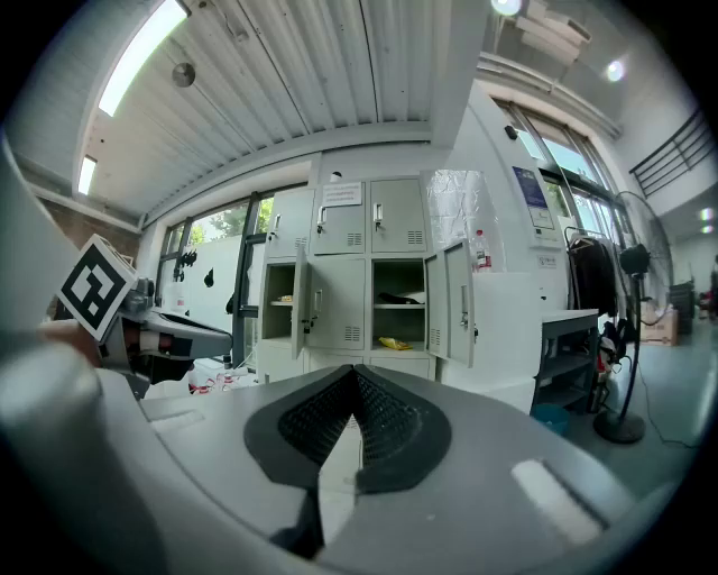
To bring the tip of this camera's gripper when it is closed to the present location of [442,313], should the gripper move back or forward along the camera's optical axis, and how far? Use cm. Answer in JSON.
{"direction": "forward", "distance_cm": 49.9}

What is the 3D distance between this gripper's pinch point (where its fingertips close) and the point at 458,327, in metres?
0.552

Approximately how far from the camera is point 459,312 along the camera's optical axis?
1.728 ft

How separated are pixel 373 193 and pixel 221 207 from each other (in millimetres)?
2635

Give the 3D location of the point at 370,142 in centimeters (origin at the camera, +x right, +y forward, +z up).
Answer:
(11.8, 136.1, 137.9)

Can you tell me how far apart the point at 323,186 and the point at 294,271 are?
54.5 cm

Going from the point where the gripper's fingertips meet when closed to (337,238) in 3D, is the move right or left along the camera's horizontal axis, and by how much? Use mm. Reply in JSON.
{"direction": "left", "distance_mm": 99}

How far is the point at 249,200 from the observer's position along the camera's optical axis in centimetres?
195.1

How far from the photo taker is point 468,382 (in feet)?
1.921

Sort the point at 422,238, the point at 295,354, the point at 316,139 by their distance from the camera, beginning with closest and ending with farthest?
the point at 295,354 → the point at 422,238 → the point at 316,139

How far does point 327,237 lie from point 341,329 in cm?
45.4

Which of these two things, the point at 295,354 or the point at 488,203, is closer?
the point at 295,354

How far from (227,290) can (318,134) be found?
210.8 centimetres

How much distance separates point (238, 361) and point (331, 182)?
6.398 ft

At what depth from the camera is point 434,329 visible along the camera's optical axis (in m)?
0.656

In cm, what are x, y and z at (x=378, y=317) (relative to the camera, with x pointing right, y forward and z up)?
(13.5, 112.1, -22.3)

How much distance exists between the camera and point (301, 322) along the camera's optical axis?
617 mm

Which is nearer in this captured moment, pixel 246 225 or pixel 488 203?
pixel 488 203

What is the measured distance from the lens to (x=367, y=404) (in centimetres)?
8.7

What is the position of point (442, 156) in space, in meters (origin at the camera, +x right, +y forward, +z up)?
(0.772, 1.248, 1.172)

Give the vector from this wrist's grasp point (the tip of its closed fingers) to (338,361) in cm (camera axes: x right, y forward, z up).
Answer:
(-8.6, 62.5, -29.8)

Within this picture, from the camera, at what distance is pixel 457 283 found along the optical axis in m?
0.545

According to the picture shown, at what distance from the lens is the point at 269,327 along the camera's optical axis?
0.839 m

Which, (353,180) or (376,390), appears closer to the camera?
(376,390)

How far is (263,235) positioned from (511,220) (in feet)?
8.105

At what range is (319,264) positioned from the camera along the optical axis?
810 mm

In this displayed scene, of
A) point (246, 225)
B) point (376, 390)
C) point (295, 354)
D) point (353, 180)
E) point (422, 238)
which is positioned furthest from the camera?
point (246, 225)
